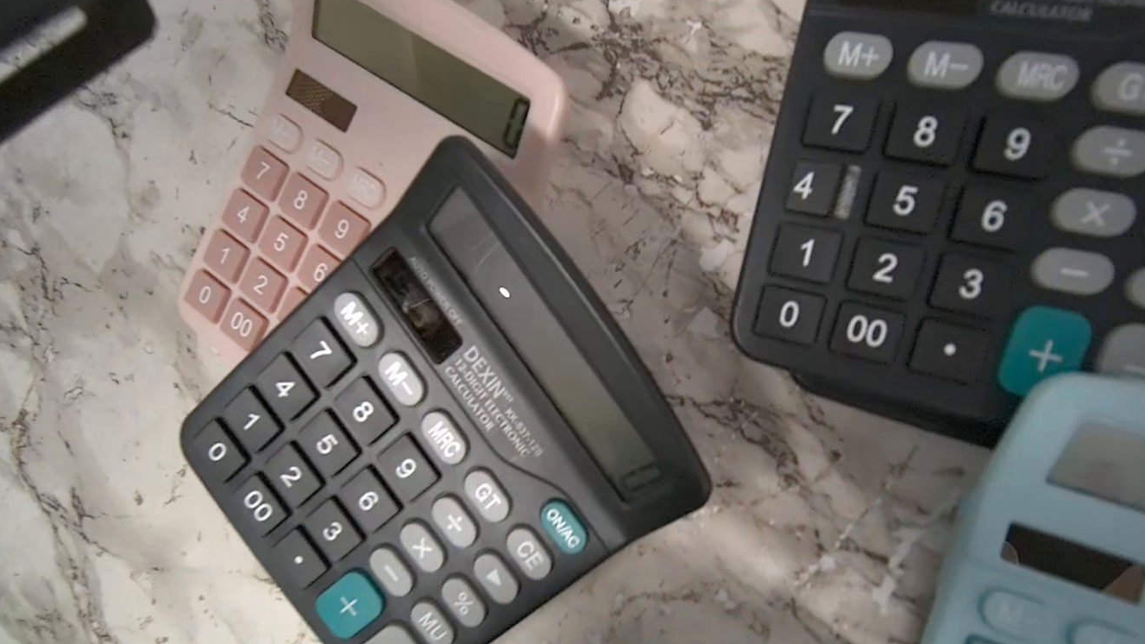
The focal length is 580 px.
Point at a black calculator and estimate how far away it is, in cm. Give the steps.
Position in the image: (437, 445)
Edge pixels: (322, 283), (550, 598)
Span in the image = sqrt((550 - 322)^2 + (598 - 283)^2) = 389 px
Physical span: about 11.7 cm
Distance = focal length * physical span / span in the image = 580 * 11.7 / 389 = 17.4 cm
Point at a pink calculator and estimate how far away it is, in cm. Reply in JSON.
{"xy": [397, 74], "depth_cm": 20.4}
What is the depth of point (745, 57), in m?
0.213
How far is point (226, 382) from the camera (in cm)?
19.1
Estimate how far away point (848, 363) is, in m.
0.169
